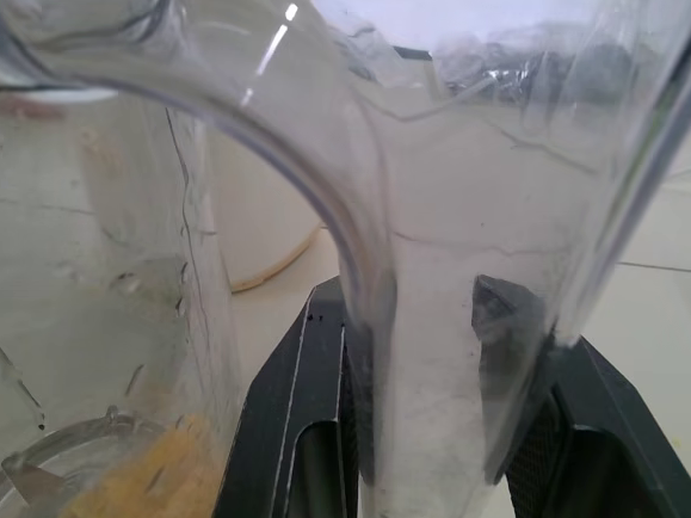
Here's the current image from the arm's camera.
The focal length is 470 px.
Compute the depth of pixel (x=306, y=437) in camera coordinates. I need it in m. 0.059 m
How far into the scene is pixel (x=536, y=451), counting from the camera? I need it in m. 0.067 m
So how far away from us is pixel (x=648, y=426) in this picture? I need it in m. 0.065 m
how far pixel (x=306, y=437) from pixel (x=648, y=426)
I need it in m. 0.047 m
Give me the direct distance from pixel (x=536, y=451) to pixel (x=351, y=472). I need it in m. 0.026 m
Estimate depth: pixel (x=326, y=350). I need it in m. 0.069 m
